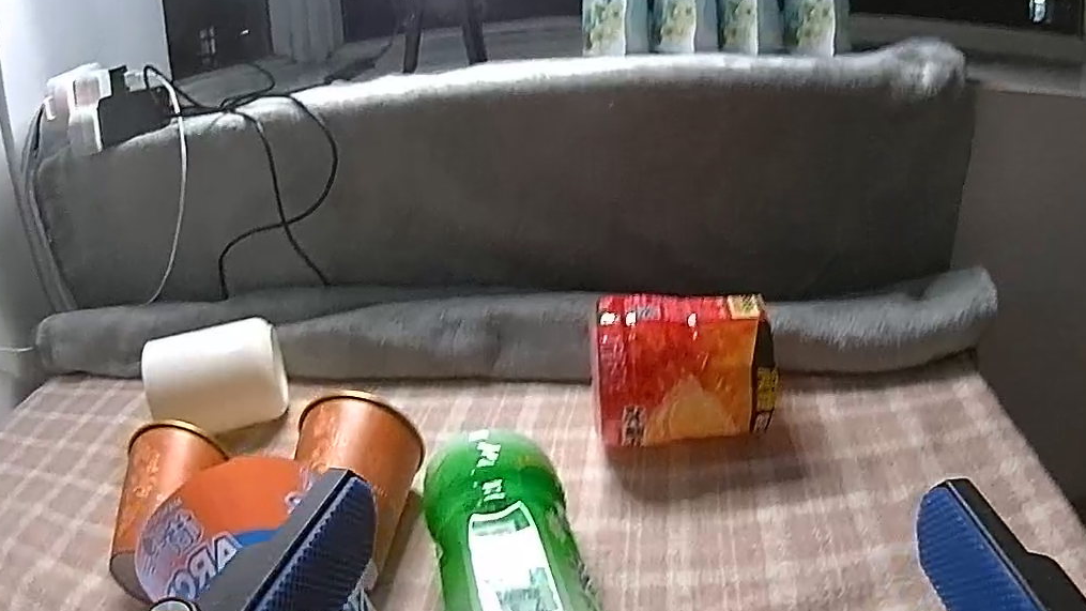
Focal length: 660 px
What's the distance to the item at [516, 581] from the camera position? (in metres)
0.213
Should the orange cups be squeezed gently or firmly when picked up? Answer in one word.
Gently
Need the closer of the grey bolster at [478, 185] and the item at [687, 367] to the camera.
item at [687, 367]
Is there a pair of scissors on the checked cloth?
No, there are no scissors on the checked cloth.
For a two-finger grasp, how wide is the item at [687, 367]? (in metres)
0.093
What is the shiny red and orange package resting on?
It is resting on the checked cloth.
